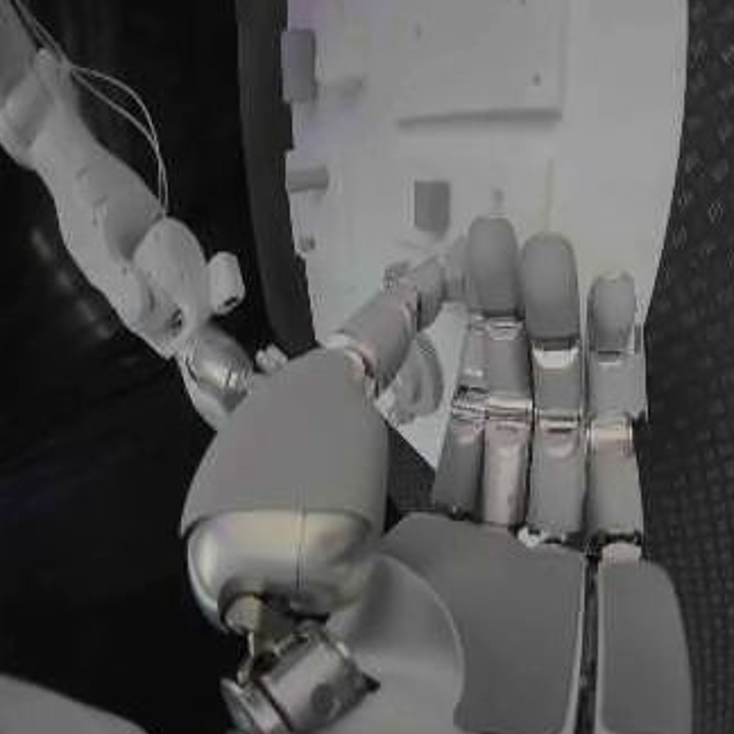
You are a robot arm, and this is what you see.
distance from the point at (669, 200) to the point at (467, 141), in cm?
10.3 cm
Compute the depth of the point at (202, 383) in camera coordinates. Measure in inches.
12.5 in
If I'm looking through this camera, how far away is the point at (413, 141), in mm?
172 mm
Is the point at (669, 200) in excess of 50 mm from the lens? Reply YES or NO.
YES
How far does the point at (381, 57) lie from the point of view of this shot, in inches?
6.7 in
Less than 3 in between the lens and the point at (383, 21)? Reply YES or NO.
NO
